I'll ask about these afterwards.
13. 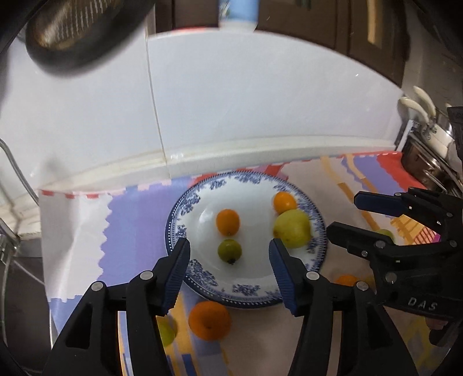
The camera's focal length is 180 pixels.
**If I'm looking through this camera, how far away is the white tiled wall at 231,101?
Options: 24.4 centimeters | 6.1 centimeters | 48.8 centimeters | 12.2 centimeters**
24.4 centimeters

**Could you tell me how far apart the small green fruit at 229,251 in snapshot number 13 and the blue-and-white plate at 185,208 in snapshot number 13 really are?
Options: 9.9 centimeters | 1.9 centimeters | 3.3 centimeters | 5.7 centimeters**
9.9 centimeters

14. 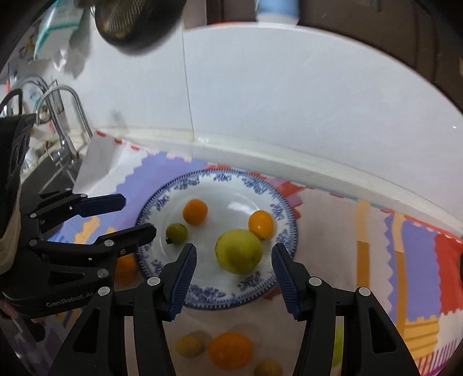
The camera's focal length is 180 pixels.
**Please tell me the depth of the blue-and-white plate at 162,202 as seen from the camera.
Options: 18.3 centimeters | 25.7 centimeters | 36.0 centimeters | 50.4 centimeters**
25.7 centimeters

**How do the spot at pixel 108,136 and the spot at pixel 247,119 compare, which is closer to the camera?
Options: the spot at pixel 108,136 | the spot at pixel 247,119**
the spot at pixel 247,119

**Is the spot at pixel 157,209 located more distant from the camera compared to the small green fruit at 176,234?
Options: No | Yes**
Yes

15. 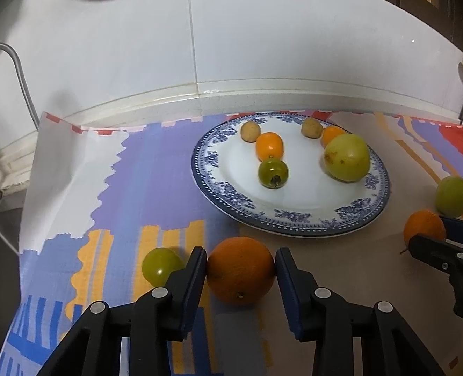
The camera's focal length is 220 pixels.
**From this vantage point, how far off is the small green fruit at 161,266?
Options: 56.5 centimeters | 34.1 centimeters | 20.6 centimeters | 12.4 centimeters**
12.4 centimeters

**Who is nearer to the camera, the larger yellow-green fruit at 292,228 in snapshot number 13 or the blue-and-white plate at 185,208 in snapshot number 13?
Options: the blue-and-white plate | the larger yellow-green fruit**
the larger yellow-green fruit

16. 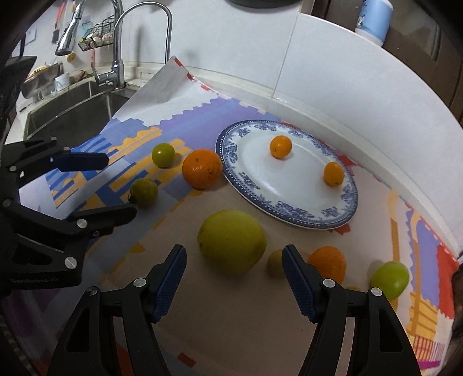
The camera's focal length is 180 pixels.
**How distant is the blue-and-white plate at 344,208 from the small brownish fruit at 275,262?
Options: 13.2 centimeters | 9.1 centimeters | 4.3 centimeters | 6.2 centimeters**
13.2 centimeters

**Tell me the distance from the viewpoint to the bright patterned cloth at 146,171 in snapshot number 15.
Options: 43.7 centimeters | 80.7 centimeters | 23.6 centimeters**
23.6 centimeters

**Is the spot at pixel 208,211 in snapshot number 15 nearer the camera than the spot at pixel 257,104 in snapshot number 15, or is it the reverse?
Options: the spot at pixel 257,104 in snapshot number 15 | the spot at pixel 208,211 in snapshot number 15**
the spot at pixel 208,211 in snapshot number 15

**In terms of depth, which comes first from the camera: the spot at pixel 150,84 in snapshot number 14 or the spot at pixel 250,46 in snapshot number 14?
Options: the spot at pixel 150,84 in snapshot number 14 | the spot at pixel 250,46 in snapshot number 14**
the spot at pixel 250,46 in snapshot number 14

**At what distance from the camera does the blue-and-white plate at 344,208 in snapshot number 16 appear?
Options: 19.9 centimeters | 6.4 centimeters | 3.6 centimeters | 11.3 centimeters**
19.9 centimeters

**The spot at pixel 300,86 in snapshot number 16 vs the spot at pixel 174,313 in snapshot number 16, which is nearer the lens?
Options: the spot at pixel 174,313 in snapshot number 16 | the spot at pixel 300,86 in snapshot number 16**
the spot at pixel 174,313 in snapshot number 16

